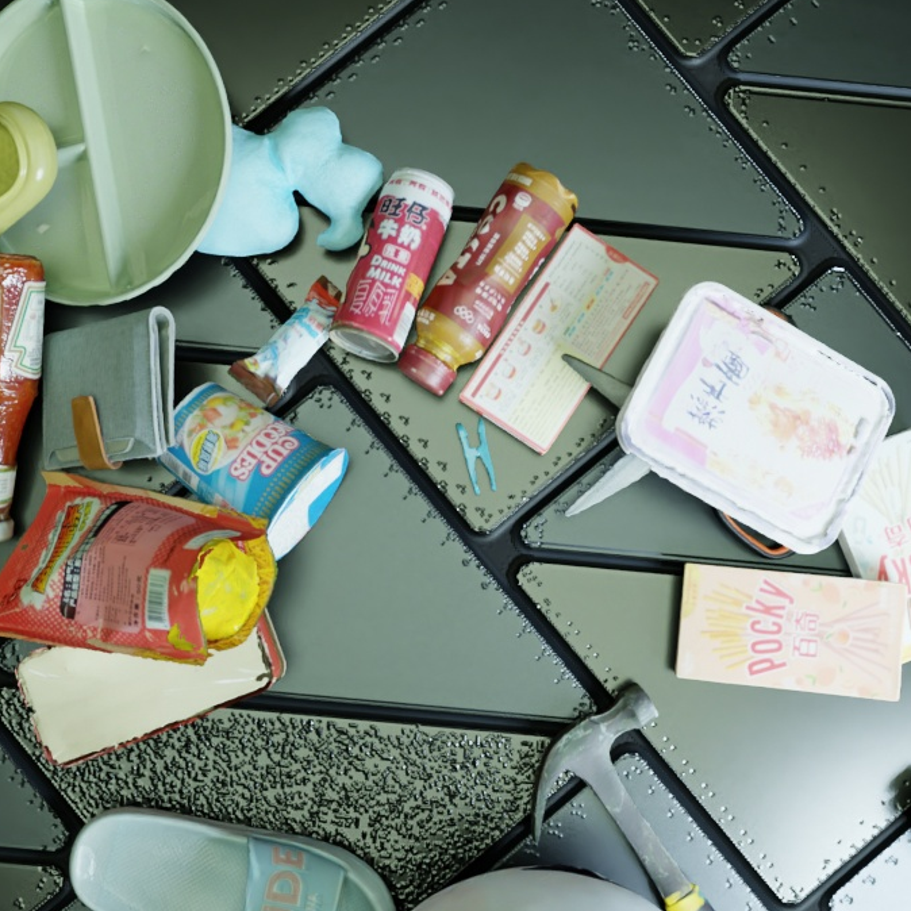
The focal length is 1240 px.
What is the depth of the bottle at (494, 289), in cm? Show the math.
Endpoints: (554, 175), (416, 383)
Real size ≈ 18.2 cm
Size in the image = √((554 - 416)² + (383 - 175)²) = 250 px
Distance = focal length × real size / size in the image = 1240 × 18.2 / 250 = 90.3 cm
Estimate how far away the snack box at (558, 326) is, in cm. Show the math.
Endpoints: (616, 248), (498, 427)
Real size ≈ 15.8 cm
Size in the image = √((616 - 498)² + (427 - 248)²) = 214 px
Distance = focal length × real size / size in the image = 1240 × 15.8 / 214 = 91.6 cm
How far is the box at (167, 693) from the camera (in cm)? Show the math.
Endpoints: (31, 715), (276, 634)
Real size ≈ 18.1 cm
Size in the image = √((276 - 31)² + (715 - 634)²) = 258 px
Distance = focal length × real size / size in the image = 1240 × 18.1 / 258 = 87.0 cm
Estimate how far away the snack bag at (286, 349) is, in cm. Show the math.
Endpoints: (342, 293), (247, 389)
Real size ≈ 9.9 cm
Size in the image = √((342 - 247)² + (389 - 293)²) = 135 px
Distance = focal length × real size / size in the image = 1240 × 9.9 / 135 = 90.9 cm
